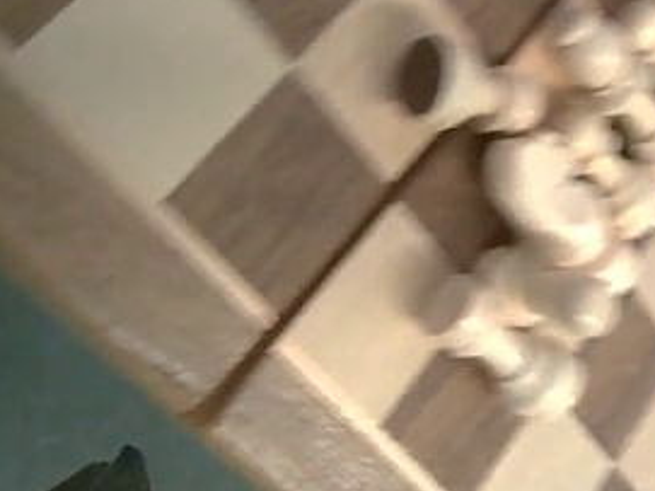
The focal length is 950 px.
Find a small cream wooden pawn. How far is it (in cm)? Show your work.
Location: (540, 380)
Edges: (431, 298), (574, 406)
Apparent size = √((574 − 431)² + (406 − 298)²) = 179 px
Real size ≈ 3.4 cm
Distance = focal length × real size ÷ apparent size = 950 × 3.4 ÷ 179 = 18.0 cm
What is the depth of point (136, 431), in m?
0.167
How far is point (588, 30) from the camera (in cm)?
18.5
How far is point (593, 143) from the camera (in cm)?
19.0
